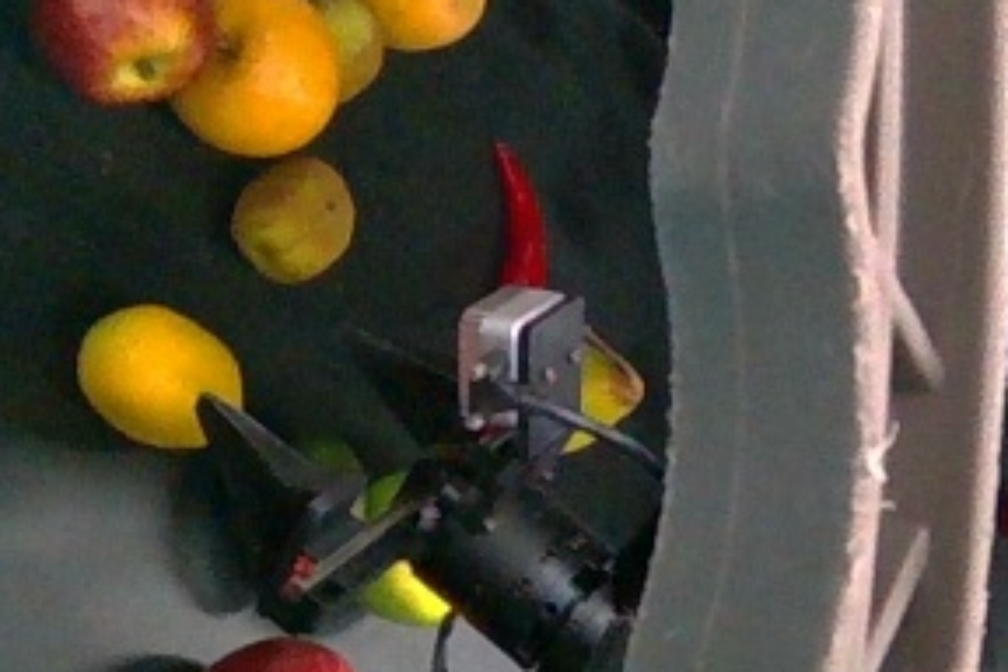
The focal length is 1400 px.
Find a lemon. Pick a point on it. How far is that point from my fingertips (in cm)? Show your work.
Where the fingertips would meet: at (726, 670), depth ≈ 10.2 cm
Lemon: at (159, 372), depth ≈ 57.9 cm
Ahead = object depth − fingertip depth = 57.9 − 10.2 = 47.7 cm
Right of the fingertips ≈ -19.4 cm
Down from the fingertips ≈ -2.3 cm
Total distance = √(ahead² + right² + down²) = √(47.7² + (-19.4)² + (-2.3)²) = 51.5 cm
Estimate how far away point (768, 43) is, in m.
0.07
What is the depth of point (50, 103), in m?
0.60
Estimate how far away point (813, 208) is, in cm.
6.4
